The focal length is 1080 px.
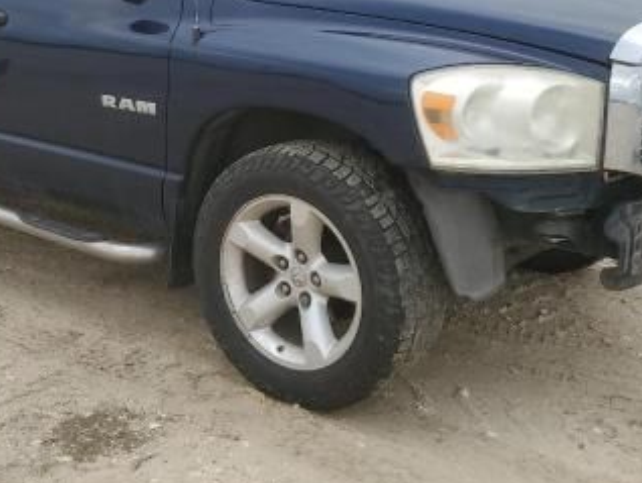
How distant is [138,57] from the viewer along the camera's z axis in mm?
3705

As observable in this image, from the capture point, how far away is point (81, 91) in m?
3.89

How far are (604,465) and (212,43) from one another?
1.79 metres

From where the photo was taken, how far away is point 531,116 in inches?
119

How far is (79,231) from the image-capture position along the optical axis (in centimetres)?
411

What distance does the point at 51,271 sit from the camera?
16.0 ft

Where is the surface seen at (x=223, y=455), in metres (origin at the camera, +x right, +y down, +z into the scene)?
(-0.30, 0.65, 3.34)

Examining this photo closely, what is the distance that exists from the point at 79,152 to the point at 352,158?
3.86ft

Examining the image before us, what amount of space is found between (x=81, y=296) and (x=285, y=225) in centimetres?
131

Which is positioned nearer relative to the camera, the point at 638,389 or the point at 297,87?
the point at 297,87

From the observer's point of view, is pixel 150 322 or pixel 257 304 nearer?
pixel 257 304

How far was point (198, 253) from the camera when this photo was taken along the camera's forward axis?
12.1ft

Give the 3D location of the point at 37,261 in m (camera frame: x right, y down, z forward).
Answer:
(-1.33, 0.10, 5.01)

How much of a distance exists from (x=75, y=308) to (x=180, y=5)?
1.48 m

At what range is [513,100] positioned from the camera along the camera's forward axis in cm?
304

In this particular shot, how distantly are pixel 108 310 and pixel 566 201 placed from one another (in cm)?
207

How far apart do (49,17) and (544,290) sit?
7.74 ft

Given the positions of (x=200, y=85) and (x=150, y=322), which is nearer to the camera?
(x=200, y=85)

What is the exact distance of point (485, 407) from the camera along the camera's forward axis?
12.4ft

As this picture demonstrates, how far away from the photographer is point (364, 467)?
3.32 metres

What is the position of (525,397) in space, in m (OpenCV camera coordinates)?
(0.70, 0.53, 3.85)
